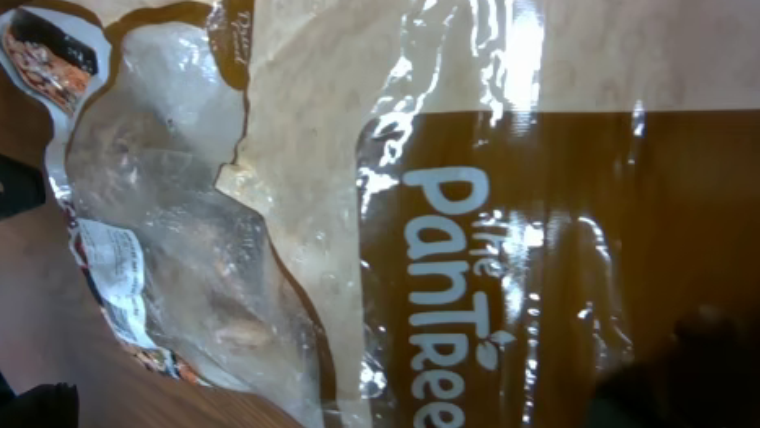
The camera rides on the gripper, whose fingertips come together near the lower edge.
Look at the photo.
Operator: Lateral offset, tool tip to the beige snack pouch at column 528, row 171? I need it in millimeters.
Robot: 32mm right
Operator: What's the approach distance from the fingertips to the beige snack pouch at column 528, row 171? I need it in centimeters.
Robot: 1.0cm
